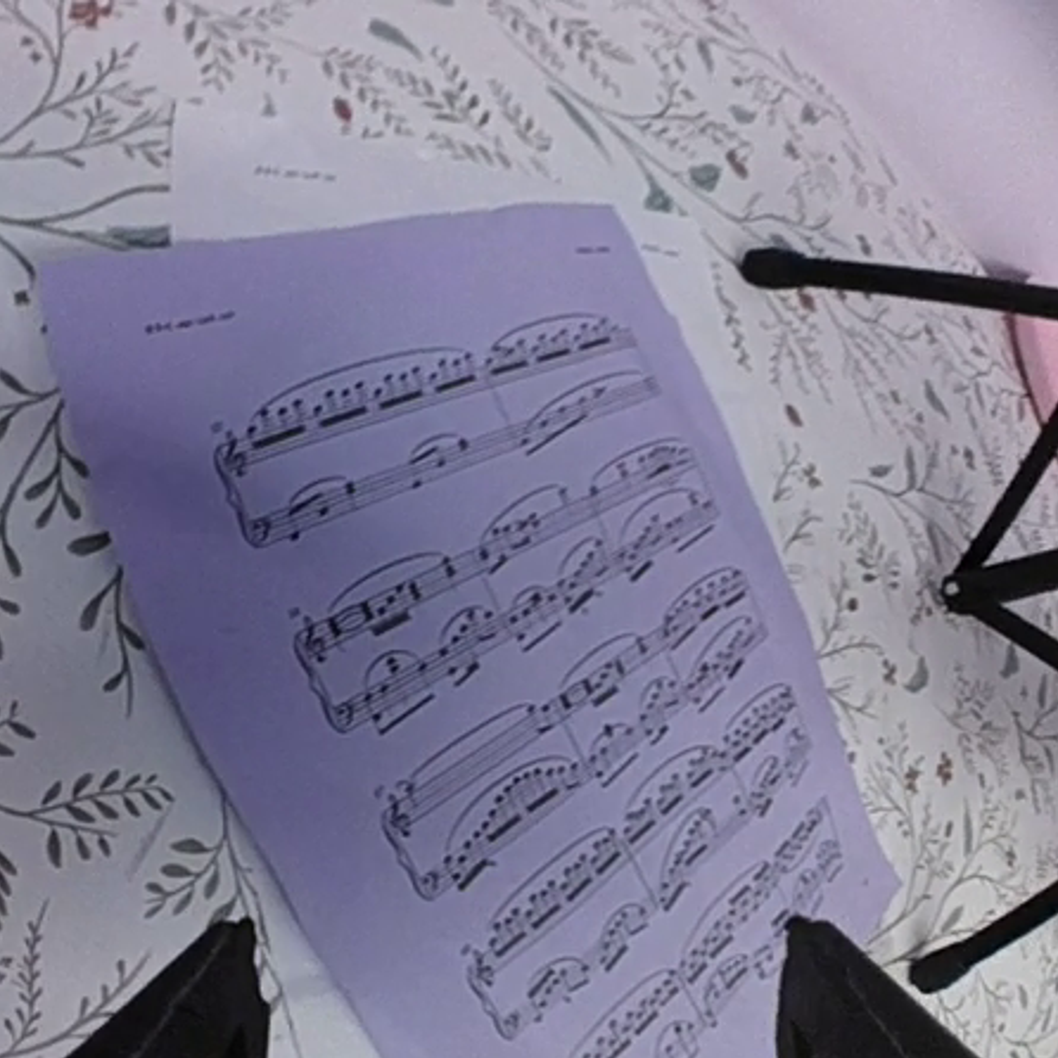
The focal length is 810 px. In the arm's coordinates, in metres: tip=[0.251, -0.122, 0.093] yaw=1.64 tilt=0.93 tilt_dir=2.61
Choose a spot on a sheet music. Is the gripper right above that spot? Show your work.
Sheet music: pixel (461, 591)
Going straight down, the gripper lands at: (279, 885)
Error right in the picture ≈ 0.046 m
Error up in the picture ≈ 0.072 m
Picture right, in the arm's axes = (cos(yaw), sin(yaw)) = (cos(1.64), sin(1.64)) = (-0.069, 0.998)
Picture up, in the arm's axes = (-sin(yaw), cos(yaw)) = (-0.998, -0.069)
Move = error right · picture right + error up · picture up = 0.046 · (-0.069, 0.998) + 0.072 · (-0.998, -0.069) = (-0.075, 0.041) m
Goal = tip + move = (0.251, -0.122) + (-0.075, 0.041) = (0.176, -0.081) m
Distance to move = √((-0.075)² + 0.041²) = 0.085 m
Lined up (within 0.02 m)? 0.085 ≥ 0.02, so no
